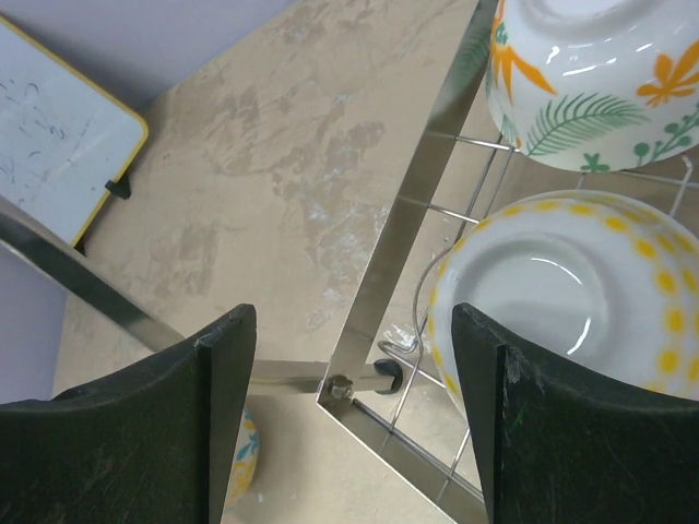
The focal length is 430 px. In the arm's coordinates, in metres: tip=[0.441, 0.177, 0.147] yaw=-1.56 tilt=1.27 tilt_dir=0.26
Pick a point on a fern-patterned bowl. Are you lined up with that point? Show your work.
Fern-patterned bowl: at (593, 79)
Where the gripper would land if lowered vertically: (495, 345)
Error right in the image ≈ 0.081 m
Error up in the image ≈ 0.083 m
Image right, in the arm's axes = (cos(yaw), sin(yaw)) = (cos(-1.56), sin(-1.56)) = (0.011, -1.000)
Image up, in the arm's axes = (-sin(yaw), cos(yaw)) = (1.000, 0.011)
Move = error right · image right + error up · image up = 0.081 · (0.011, -1.000) + 0.083 · (1.000, 0.011) = (0.084, -0.080) m
New position = tip + move = (0.441, 0.177) + (0.084, -0.080) = (0.525, 0.097) m
Distance to move = √(0.084² + (-0.080)²) = 0.116 m
Lined up (within 0.02 m)? 0.116 ≥ 0.02, so no
